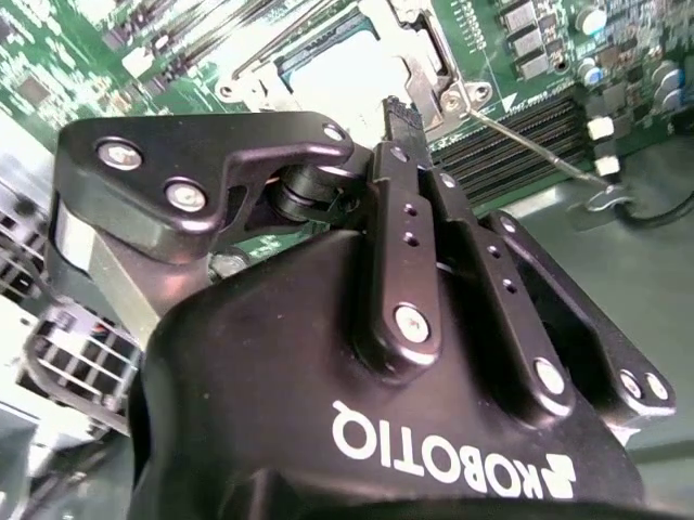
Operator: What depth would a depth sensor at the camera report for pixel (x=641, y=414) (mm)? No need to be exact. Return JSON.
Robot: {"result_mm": 93}
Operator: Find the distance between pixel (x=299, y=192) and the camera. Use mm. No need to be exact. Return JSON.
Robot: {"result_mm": 128}
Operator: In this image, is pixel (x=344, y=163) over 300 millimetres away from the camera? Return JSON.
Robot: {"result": false}
